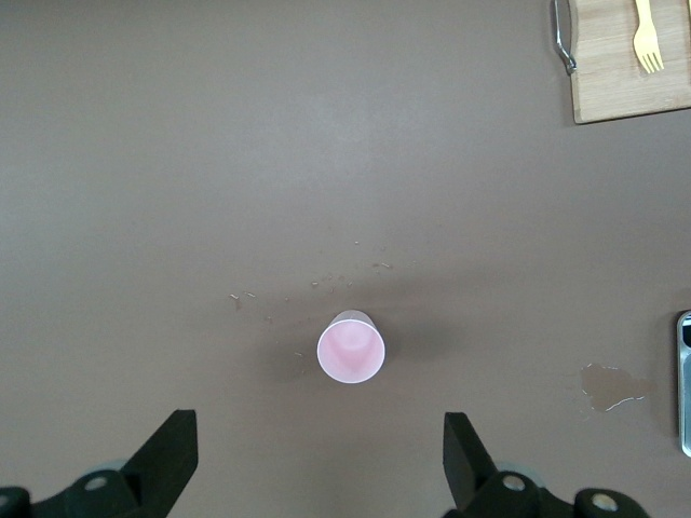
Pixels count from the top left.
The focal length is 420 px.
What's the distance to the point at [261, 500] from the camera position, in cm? 59 cm, roughly.
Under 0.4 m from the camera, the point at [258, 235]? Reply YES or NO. NO.
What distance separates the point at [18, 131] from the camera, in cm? I'd estimate 52 cm.
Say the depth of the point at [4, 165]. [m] I'd estimate 0.53 m.
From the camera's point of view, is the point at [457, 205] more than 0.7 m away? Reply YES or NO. NO.
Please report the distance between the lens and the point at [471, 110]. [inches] That's 20 in.
